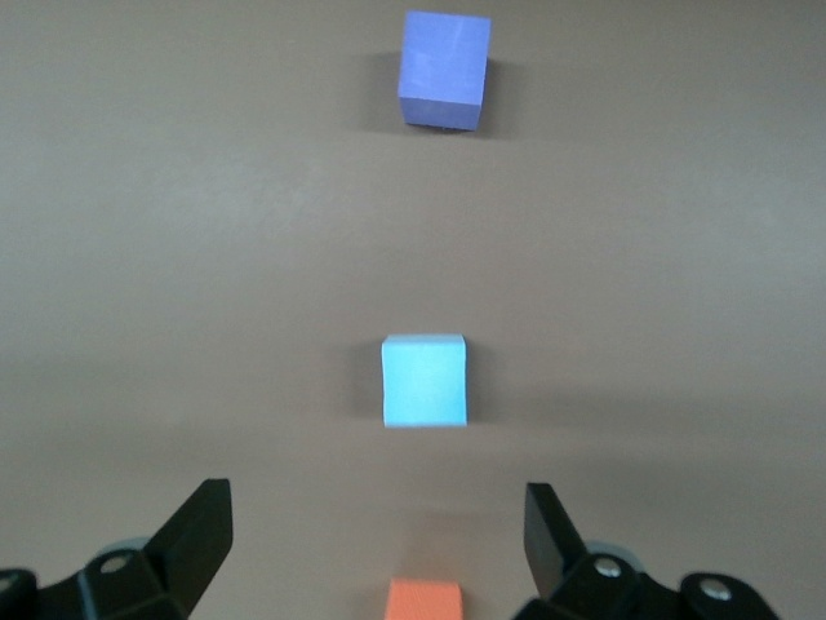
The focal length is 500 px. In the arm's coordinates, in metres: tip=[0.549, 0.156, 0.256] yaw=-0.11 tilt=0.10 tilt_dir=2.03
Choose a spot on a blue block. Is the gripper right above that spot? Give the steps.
Blue block: pixel (425, 380)
Spot straight below the gripper: (413, 384)
Gap right in the image ≈ 0.009 m
Gap up in the image ≈ 0.003 m
Image right, in the arm's axes = (cos(yaw), sin(yaw)) = (cos(-0.11), sin(-0.11)) = (0.994, -0.110)
Image up, in the arm's axes = (-sin(yaw), cos(yaw)) = (0.110, 0.994)
Move = gap right × image right + gap up × image up = 0.009 × (0.994, -0.110) + 0.003 × (0.110, 0.994) = (0.009, 0.002) m
Goal = tip + move = (0.549, 0.156) + (0.009, 0.002) = (0.558, 0.158) m
Distance to move = √(0.009² + 0.002²) = 0.009 m
Lined up (within 0.02 m)? 0.009 < 0.02, so yes
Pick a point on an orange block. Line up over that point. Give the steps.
Orange block: pixel (425, 599)
Spot straight below the gripper: (413, 384)
Gap right in the image ≈ 0.005 m
Gap up in the image ≈ -0.189 m
Image right, in the arm's axes = (cos(yaw), sin(yaw)) = (cos(-0.11), sin(-0.11)) = (0.994, -0.110)
Image up, in the arm's axes = (-sin(yaw), cos(yaw)) = (0.110, 0.994)
Move = gap right × image right + gap up × image up = 0.005 × (0.994, -0.110) + (-0.189) × (0.110, 0.994) = (-0.016, -0.188) m
Goal = tip + move = (0.549, 0.156) + (-0.016, -0.188) = (0.533, -0.032) m
Distance to move = √((-0.016)² + (-0.188)²) = 0.189 m
Lined up to begin with (within 0.02 m)? 0.189 ≥ 0.02, so no
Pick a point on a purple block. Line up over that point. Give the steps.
Purple block: pixel (445, 70)
Spot straight below the gripper: (413, 384)
Gap right in the image ≈ 0.026 m
Gap up in the image ≈ 0.222 m
Image right, in the arm's axes = (cos(yaw), sin(yaw)) = (cos(-0.11), sin(-0.11)) = (0.994, -0.110)
Image up, in the arm's axes = (-sin(yaw), cos(yaw)) = (0.110, 0.994)
Move = gap right × image right + gap up × image up = 0.026 × (0.994, -0.110) + 0.222 × (0.110, 0.994) = (0.050, 0.218) m
Goal = tip + move = (0.549, 0.156) + (0.050, 0.218) = (0.599, 0.374) m
Distance to move = √(0.050² + 0.218²) = 0.224 m
Lined up to begin with (within 0.02 m)? 0.224 ≥ 0.02, so no
